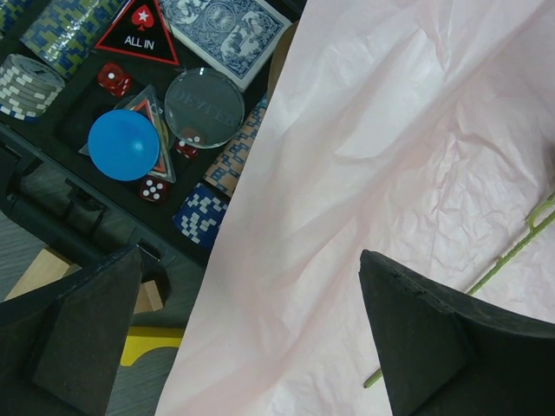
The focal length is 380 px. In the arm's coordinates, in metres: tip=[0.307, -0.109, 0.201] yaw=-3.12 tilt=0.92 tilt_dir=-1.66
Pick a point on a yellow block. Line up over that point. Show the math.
Yellow block: pixel (146, 338)
Spot straight below the gripper: (233, 246)
Gap right in the image ~ -0.060 m
Gap up in the image ~ -0.080 m
Image right, in the arm's axes = (cos(yaw), sin(yaw)) = (cos(-3.12), sin(-3.12)) = (-1.000, -0.022)
Image up, in the arm's axes = (-sin(yaw), cos(yaw)) = (0.022, -1.000)
Move = gap right * image right + gap up * image up = -0.060 * (-1.000, -0.022) + (-0.080) * (0.022, -1.000) = (0.058, 0.081) m
Goal = tip + move = (0.307, -0.109) + (0.058, 0.081) = (0.365, -0.028) m
Length of the move = sqrt(0.058**2 + 0.081**2) = 0.100 m
Lined up before the move (within 0.02 m)? 0.100 >= 0.02, so no
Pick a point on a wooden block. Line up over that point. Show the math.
Wooden block: pixel (49, 268)
Spot straight below the gripper: (233, 246)
Gap right in the image ~ -0.133 m
Gap up in the image ~ -0.022 m
Image right, in the arm's axes = (cos(yaw), sin(yaw)) = (cos(-3.12), sin(-3.12)) = (-1.000, -0.022)
Image up, in the arm's axes = (-sin(yaw), cos(yaw)) = (0.022, -1.000)
Move = gap right * image right + gap up * image up = -0.133 * (-1.000, -0.022) + (-0.022) * (0.022, -1.000) = (0.133, 0.025) m
Goal = tip + move = (0.307, -0.109) + (0.133, 0.025) = (0.440, -0.084) m
Length of the move = sqrt(0.133**2 + 0.025**2) = 0.135 m
Lined up before the move (within 0.02 m)? 0.135 >= 0.02, so no
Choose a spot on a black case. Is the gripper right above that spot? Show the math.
Black case: pixel (48, 140)
Spot straight below the gripper: (233, 246)
Gap right in the image ~ -0.124 m
Gap up in the image ~ 0.071 m
Image right, in the arm's axes = (cos(yaw), sin(yaw)) = (cos(-3.12), sin(-3.12)) = (-1.000, -0.022)
Image up, in the arm's axes = (-sin(yaw), cos(yaw)) = (0.022, -1.000)
Move = gap right * image right + gap up * image up = -0.124 * (-1.000, -0.022) + 0.071 * (0.022, -1.000) = (0.126, -0.068) m
Goal = tip + move = (0.307, -0.109) + (0.126, -0.068) = (0.433, -0.177) m
Length of the move = sqrt(0.126**2 + (-0.068)**2) = 0.143 m
Lined up (within 0.02 m)? 0.143 >= 0.02, so no
